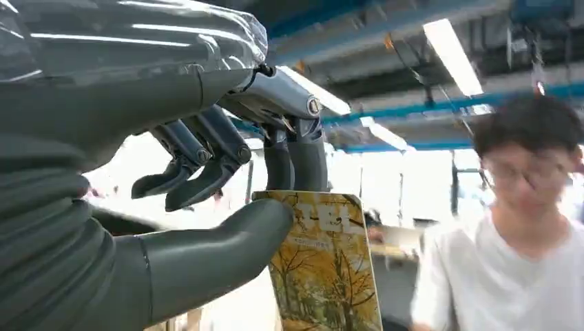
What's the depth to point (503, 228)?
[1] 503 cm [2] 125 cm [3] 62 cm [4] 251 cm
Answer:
3
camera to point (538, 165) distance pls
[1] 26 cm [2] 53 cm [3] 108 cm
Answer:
2
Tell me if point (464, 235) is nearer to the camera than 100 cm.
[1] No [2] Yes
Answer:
2
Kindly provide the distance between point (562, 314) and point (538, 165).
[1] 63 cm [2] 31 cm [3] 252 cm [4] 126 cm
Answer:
2
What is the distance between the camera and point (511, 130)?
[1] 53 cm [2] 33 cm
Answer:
1
